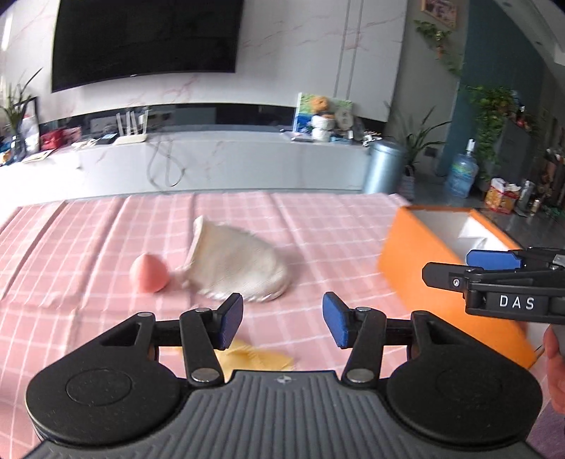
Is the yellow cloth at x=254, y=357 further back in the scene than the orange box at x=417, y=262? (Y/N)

N

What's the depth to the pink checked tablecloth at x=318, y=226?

515 millimeters

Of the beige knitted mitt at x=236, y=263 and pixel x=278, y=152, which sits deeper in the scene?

Pixel x=278, y=152

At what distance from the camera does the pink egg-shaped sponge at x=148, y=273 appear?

301 millimeters

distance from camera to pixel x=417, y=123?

1866 millimeters

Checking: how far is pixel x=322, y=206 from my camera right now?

591 millimeters

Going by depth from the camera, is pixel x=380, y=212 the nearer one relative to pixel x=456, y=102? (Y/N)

Y

